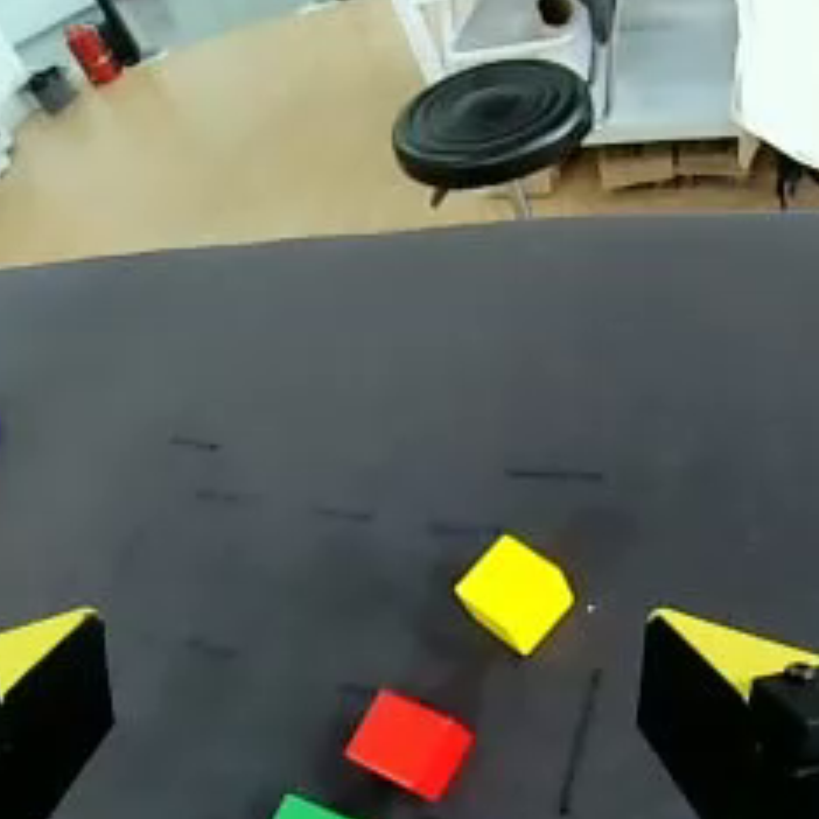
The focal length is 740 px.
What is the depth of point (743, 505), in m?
0.278
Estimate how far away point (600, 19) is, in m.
0.872
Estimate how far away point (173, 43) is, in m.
4.183
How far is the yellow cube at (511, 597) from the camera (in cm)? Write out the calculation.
Physical span ≈ 3.5 cm
Endpoints: (485, 629), (547, 557)
Span in the image = √((547 - 485)² + (629 - 557)²) = 95 px
Depth = focal length · physical span / span in the image = 740 · 3.5 / 95 = 27.3 cm
